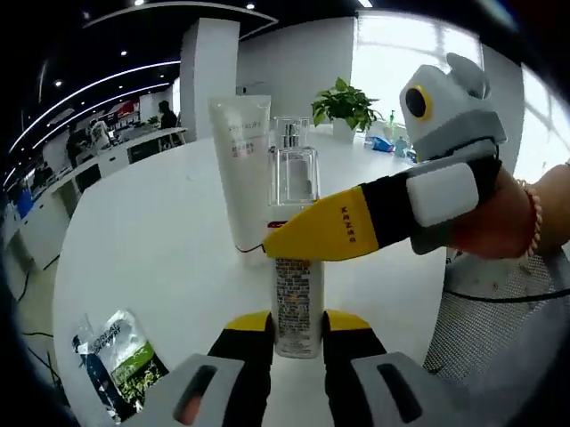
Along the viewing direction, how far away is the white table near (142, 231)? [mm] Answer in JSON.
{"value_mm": 260}
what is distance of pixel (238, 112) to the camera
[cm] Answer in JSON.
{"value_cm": 12.4}
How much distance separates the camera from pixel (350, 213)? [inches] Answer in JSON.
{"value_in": 2.6}
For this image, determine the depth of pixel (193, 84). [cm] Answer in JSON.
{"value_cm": 168.6}
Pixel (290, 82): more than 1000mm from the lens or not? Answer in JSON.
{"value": true}
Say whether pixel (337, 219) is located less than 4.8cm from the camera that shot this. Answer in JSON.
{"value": false}
